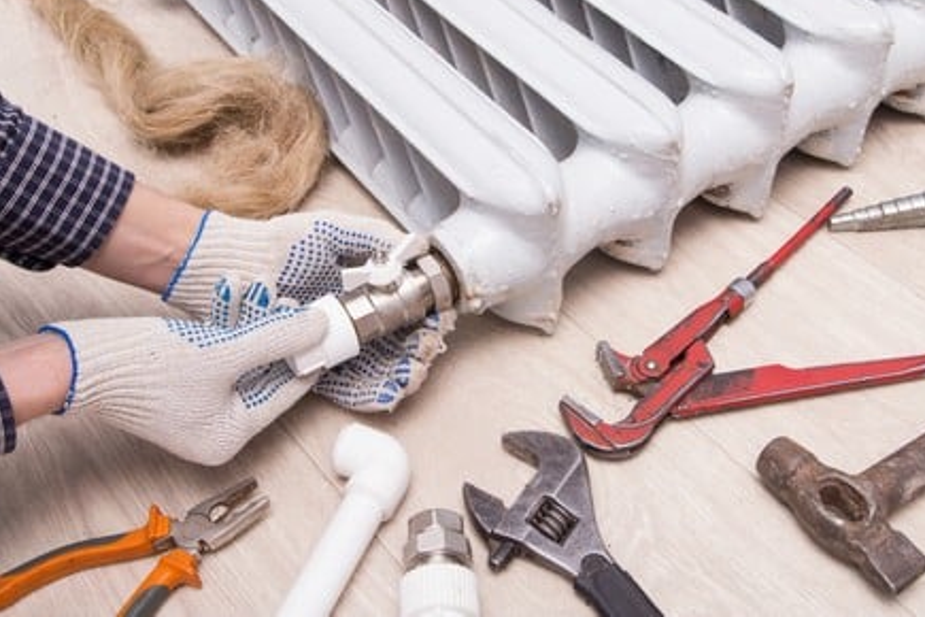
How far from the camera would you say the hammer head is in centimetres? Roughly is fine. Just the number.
98
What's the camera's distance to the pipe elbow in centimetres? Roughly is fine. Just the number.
101
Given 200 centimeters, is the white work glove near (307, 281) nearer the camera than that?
Yes.
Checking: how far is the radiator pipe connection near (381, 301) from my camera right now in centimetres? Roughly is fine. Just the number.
102
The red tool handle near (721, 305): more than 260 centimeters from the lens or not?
No.
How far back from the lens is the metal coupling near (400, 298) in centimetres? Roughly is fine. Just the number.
102
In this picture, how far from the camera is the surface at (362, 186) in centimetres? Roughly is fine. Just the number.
124
